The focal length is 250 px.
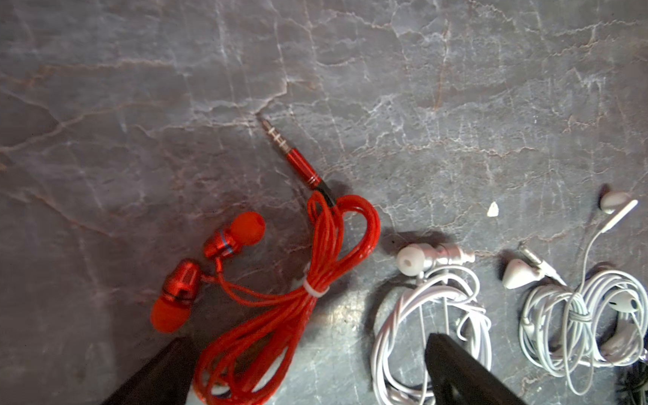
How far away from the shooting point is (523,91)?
0.155 m

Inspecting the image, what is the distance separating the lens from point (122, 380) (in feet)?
0.288

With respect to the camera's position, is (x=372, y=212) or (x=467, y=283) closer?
(x=372, y=212)

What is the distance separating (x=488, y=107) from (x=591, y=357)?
0.182 metres

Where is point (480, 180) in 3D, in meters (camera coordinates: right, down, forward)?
(0.087, -0.011, 0.147)

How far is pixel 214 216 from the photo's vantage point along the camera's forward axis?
0.096 meters

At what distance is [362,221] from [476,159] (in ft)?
0.251

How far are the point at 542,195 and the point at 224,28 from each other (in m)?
0.199

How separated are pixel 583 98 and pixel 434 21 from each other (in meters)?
0.127

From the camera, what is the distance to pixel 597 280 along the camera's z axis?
190mm

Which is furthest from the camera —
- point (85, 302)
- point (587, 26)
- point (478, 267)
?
point (587, 26)

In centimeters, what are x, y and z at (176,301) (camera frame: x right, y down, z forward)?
(-5.2, 3.2, 8.6)

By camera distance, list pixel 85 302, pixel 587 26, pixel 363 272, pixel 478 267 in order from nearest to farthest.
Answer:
pixel 85 302 < pixel 363 272 < pixel 478 267 < pixel 587 26

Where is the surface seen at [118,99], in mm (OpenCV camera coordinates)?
(-70, -33, 82)

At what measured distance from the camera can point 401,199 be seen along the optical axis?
0.128 meters

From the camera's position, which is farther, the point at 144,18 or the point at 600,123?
the point at 600,123

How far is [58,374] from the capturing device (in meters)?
0.081

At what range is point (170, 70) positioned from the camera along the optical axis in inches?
3.45

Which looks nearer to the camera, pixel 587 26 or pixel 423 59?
pixel 423 59

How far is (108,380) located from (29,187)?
67 mm

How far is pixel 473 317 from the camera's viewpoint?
139 millimetres

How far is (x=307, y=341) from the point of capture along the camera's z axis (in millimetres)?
114
